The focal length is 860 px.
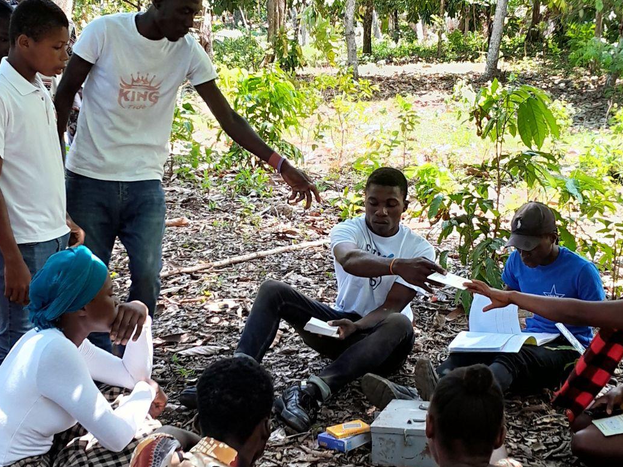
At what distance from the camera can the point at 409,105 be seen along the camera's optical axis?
9367 mm

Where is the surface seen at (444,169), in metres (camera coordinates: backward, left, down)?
(-5.95, -0.92, -0.44)

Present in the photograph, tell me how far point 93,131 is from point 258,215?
377cm

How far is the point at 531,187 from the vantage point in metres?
4.96

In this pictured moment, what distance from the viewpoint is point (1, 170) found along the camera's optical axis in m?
3.40

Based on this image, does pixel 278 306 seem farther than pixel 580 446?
Yes

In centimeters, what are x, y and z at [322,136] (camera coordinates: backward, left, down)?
(-1033, -14, -117)

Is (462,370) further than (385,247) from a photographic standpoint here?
No

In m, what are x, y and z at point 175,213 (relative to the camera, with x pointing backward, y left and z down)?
(-8.02, 1.28, -0.19)

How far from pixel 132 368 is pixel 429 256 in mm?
1824

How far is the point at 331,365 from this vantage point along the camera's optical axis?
14.0 feet

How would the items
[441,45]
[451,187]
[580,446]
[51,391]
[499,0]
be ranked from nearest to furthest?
1. [51,391]
2. [580,446]
3. [451,187]
4. [499,0]
5. [441,45]

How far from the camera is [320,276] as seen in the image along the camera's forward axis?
20.8 feet

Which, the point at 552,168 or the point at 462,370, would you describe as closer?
the point at 462,370

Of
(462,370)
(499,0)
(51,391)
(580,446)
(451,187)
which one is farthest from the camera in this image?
(499,0)

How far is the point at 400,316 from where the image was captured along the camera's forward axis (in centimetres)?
436

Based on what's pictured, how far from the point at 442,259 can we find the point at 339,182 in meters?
3.98

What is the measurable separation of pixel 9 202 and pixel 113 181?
2.62 ft

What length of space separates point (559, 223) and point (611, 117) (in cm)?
891

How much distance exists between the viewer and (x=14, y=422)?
109 inches

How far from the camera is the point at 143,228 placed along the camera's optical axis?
4299 millimetres

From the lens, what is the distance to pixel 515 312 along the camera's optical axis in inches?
176

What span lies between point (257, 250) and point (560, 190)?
108 inches
